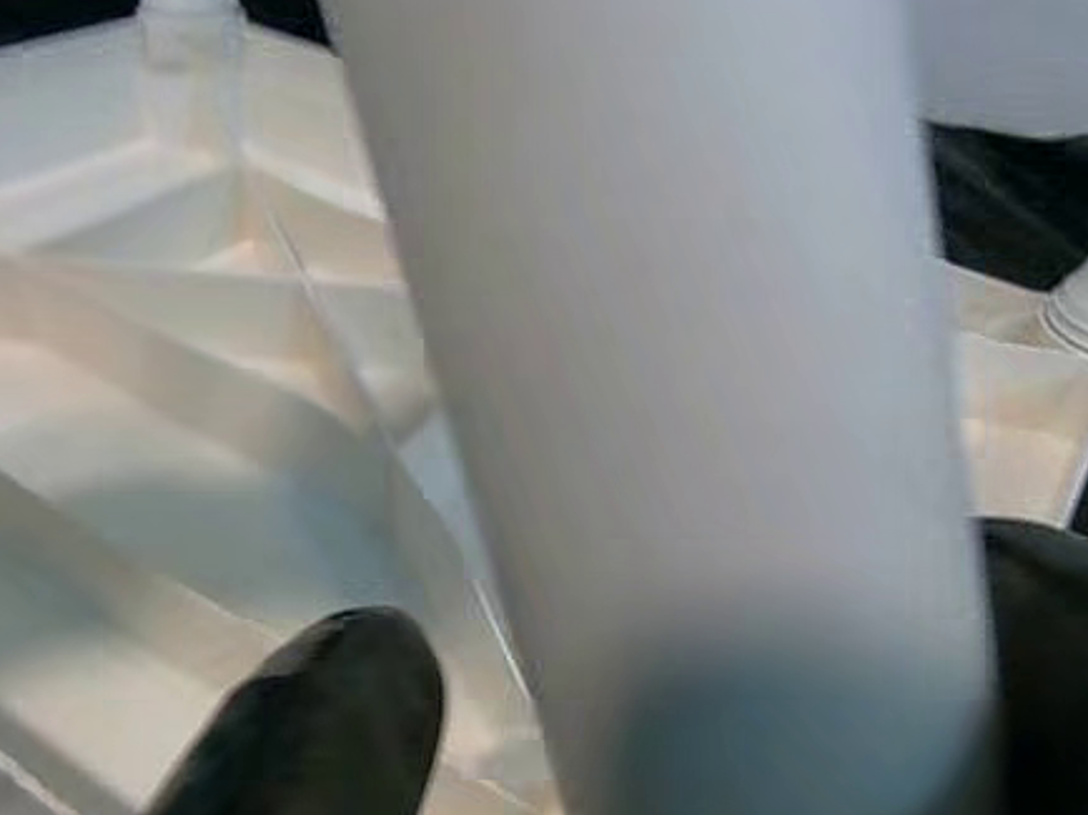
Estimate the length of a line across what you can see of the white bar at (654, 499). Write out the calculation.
Real span ≈ 3.3 cm
Opposite edges: (487, 525), (958, 453)
Span in pixels = √((958 - 487)² + (525 - 453)²) = 476 px
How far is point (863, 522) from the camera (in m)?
0.065
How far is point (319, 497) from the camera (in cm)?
28.0
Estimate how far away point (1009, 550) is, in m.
0.078
